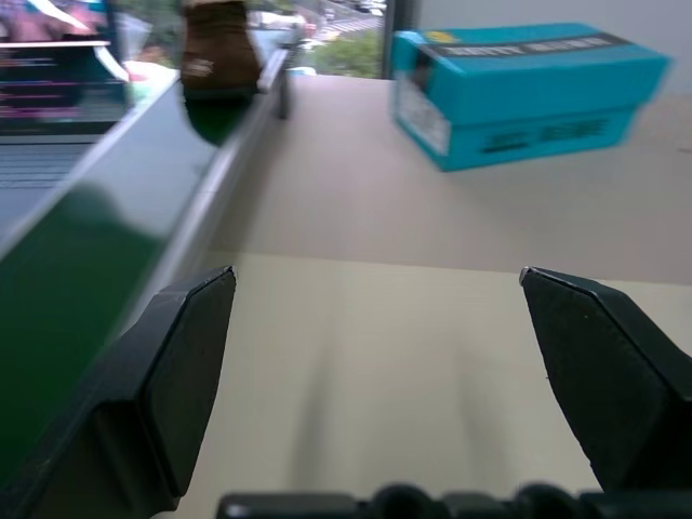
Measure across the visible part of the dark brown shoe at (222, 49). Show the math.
Real size: about 6.0 cm
Endpoints: (184, 49), (253, 49)
Apparent size = 253 - 184 = 69 px
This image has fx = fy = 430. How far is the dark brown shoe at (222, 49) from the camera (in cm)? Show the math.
Depth = focal length * real size / apparent size = 430 * 6.0 / 69 = 37.4 cm
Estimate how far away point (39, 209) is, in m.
0.244
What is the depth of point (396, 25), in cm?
80.9
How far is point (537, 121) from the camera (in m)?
0.400
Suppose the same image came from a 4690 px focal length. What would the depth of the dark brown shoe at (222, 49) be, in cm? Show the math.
Depth = focal length * real size / apparent size = 4690 * 6.0 / 69 = 407.8 cm
